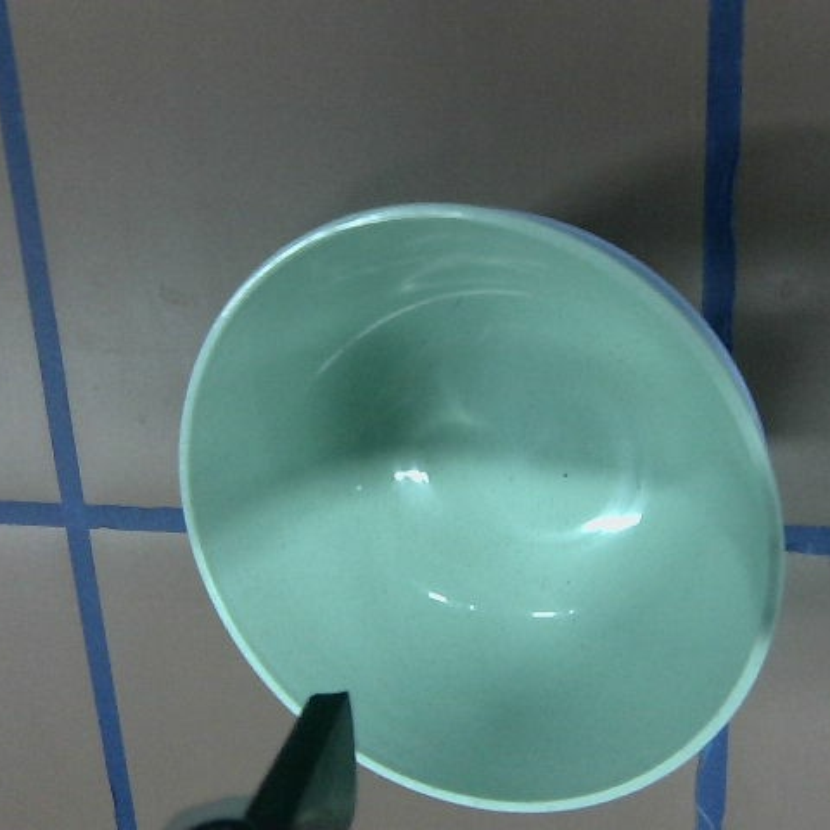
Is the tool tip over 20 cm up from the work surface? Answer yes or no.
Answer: no
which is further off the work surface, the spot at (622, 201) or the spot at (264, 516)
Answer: spot at (264, 516)
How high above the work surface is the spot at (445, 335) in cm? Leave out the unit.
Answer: 1.7
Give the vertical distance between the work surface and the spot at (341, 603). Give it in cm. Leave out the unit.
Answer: 4.3
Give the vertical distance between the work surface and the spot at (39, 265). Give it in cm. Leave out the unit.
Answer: 0.0
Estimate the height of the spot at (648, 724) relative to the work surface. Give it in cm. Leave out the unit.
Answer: 7.2
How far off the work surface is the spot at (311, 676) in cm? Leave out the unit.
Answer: 6.3
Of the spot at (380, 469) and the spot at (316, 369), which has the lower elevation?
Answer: spot at (380, 469)
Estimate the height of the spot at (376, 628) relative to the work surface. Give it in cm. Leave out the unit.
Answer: 4.1
